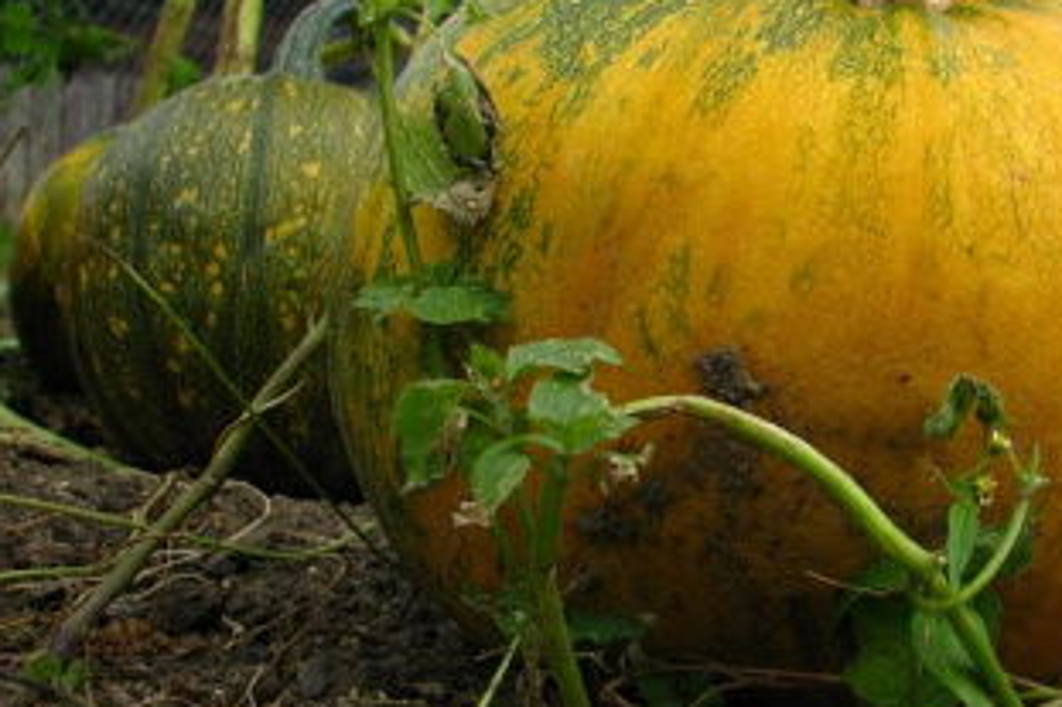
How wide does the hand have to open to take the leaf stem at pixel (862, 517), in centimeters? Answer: I'd estimate 0.7 cm.
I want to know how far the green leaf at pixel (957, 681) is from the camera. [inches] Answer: It's about 29.1 in away.
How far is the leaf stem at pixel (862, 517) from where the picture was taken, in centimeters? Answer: 71.1 cm.
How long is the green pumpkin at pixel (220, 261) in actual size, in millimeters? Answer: My estimate is 254 mm.
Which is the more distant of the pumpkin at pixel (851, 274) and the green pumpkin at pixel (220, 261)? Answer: The green pumpkin is deeper.
